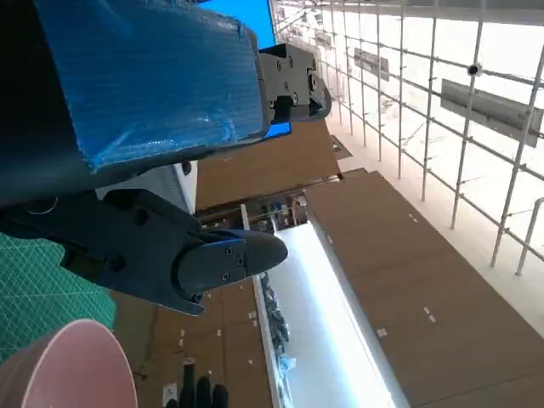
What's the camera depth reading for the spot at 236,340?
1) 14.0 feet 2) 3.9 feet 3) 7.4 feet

3

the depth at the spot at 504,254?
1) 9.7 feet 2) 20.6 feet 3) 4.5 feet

1

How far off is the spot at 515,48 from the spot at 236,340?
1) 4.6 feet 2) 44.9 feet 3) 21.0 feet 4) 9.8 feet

4

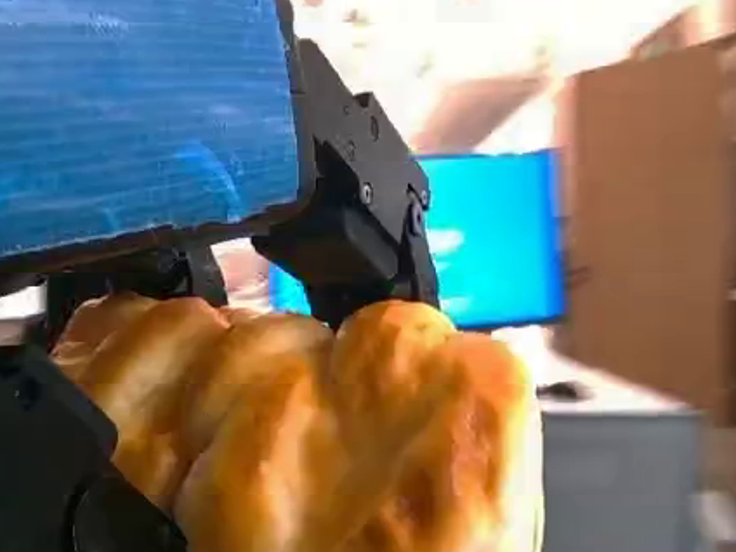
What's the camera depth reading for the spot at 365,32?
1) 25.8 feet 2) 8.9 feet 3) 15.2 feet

3

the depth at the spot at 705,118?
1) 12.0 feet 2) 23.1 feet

1

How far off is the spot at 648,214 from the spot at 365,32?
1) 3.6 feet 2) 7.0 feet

2

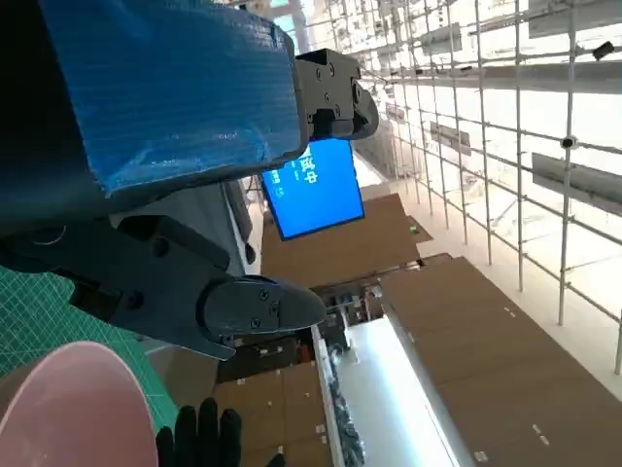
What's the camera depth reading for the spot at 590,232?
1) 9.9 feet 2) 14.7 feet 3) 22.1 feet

1

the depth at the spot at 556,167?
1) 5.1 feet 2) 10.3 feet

2

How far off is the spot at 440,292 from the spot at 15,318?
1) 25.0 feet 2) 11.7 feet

2

